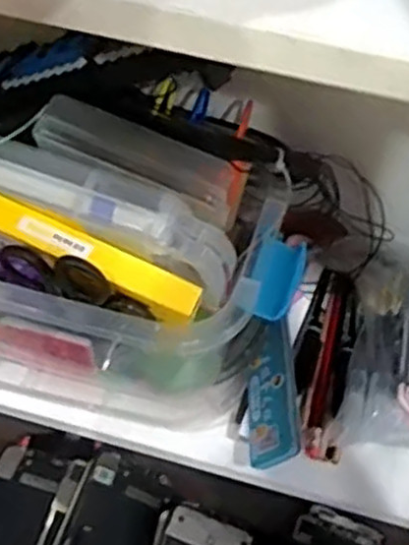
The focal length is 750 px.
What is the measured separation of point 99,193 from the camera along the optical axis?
41.5 cm

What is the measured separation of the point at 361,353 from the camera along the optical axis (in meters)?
0.53

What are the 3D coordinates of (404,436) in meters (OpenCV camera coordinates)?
(0.134, 0.109, 0.497)

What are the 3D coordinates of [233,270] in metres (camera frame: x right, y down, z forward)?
(0.018, -0.001, 0.458)

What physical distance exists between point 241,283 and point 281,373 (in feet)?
0.29

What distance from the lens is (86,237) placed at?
419 mm

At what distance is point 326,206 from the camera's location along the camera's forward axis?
0.54 metres

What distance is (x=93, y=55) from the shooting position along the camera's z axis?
0.42 metres

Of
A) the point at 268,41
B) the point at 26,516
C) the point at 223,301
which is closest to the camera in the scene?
the point at 268,41

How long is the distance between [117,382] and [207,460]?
8.5 cm

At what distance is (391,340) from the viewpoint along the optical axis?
20.71 inches

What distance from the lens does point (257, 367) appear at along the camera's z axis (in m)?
0.53

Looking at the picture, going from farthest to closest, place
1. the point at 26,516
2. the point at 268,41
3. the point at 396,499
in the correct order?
the point at 26,516 > the point at 396,499 > the point at 268,41

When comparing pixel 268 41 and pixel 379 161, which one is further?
pixel 379 161

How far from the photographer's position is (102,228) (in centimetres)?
41.4

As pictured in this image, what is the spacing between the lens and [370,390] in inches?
20.12

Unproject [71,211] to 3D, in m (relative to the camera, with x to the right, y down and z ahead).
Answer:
(-0.073, -0.034, 0.414)

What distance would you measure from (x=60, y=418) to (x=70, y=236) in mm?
175

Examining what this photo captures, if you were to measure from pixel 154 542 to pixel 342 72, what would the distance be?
1.363 feet

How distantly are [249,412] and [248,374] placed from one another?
3.1 centimetres

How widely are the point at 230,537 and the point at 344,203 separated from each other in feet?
0.87

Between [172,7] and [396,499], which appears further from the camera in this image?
[396,499]
